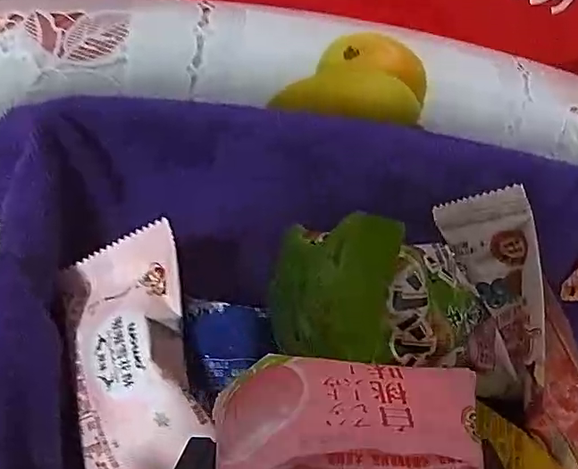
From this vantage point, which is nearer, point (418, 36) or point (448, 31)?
point (418, 36)

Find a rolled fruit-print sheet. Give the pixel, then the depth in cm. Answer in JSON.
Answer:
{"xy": [168, 50], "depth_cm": 16.8}

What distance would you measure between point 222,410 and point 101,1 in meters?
0.138

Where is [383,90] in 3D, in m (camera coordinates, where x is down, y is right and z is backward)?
(-0.051, 0.032, -0.186)

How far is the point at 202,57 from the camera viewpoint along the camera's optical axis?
0.561ft

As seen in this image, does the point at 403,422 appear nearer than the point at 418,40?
Yes

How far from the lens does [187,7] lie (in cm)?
17.0

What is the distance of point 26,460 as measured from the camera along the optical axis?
119 mm

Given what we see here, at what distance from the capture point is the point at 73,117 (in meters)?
0.167

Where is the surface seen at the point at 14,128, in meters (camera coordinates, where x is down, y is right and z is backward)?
(-0.036, -0.089, -0.161)

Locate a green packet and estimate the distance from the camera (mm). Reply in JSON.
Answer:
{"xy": [347, 282], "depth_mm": 119}

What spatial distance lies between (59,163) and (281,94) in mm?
76

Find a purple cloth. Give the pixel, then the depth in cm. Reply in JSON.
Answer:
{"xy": [204, 175], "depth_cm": 19.0}

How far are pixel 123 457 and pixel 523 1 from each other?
0.759ft

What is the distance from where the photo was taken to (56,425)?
13.3 centimetres

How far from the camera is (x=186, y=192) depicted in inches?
7.47

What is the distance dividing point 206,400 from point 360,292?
56 mm

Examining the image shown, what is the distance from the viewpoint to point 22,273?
140mm

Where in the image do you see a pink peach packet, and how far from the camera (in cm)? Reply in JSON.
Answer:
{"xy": [347, 460], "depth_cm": 8.6}

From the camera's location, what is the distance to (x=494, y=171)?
0.213 metres
